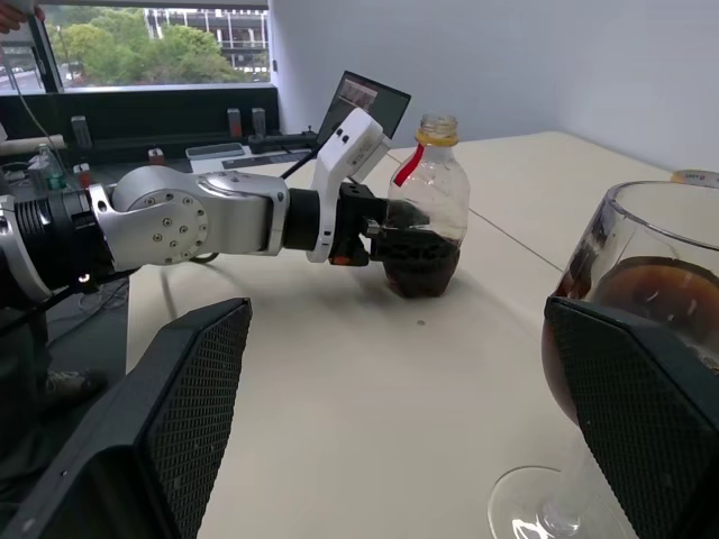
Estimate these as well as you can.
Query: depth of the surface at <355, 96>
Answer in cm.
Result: 108.6 centimetres
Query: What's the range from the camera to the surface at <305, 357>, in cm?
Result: 33.0 centimetres
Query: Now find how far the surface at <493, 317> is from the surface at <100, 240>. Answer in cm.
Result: 30.7 centimetres
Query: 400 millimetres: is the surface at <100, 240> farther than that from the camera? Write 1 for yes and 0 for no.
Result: 0
